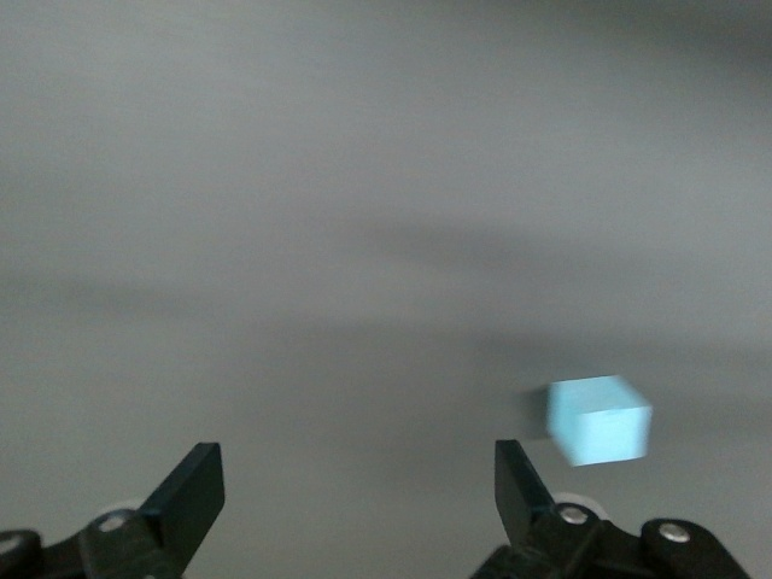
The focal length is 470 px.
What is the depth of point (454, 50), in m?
0.363
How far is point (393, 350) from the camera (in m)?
0.447
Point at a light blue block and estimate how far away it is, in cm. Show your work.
Position in the image: (598, 419)
Edge pixels: (595, 378), (604, 461)
Size in the image = √((604 - 595)² + (461 - 378)²) = 83 px
True size ≈ 8.0 cm
Distance = focal length × true size / size in the image = 470 × 8.0 / 83 = 45.3 cm
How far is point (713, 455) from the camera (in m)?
0.529
